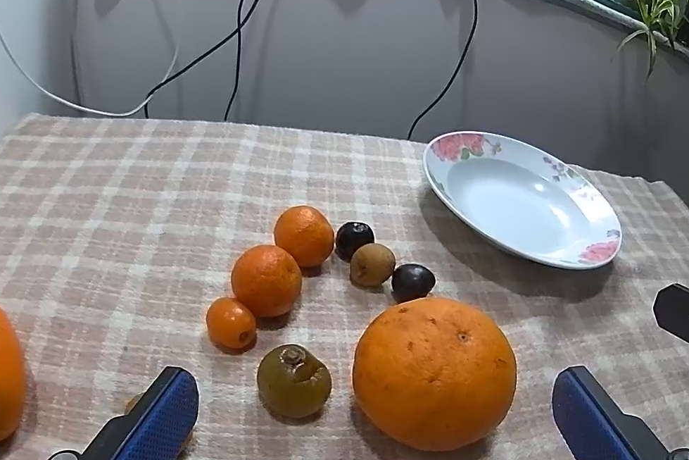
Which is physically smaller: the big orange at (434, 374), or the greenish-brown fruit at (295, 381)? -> The greenish-brown fruit
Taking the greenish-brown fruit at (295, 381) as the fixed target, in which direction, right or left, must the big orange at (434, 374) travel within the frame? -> Left
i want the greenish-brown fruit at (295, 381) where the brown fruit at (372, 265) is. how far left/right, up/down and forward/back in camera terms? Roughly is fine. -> Right 1 inch; up 2 inches; forward 3 inches
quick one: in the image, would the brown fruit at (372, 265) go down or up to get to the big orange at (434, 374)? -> Down
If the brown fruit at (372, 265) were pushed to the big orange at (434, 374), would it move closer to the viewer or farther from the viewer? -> Closer
